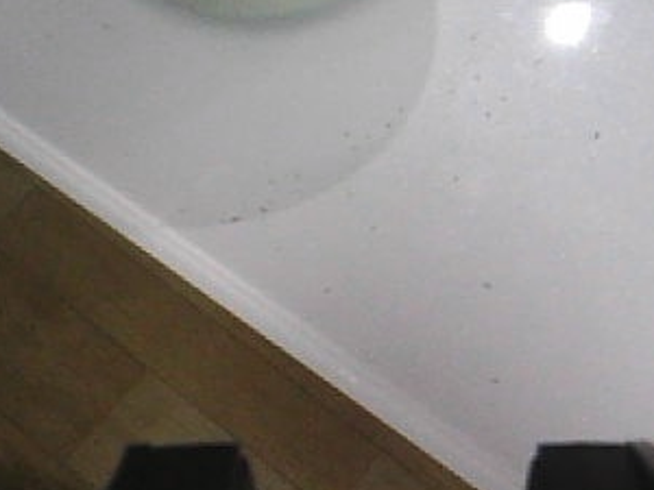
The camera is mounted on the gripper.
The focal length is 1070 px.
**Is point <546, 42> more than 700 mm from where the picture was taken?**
No.

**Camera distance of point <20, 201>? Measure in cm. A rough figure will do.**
I'd say 123 cm.

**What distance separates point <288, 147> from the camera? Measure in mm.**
Estimated at 343 mm.

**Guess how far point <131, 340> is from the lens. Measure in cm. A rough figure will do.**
115 cm.

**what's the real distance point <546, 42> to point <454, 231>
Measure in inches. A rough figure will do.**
Around 3 in.

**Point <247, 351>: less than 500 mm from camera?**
No.

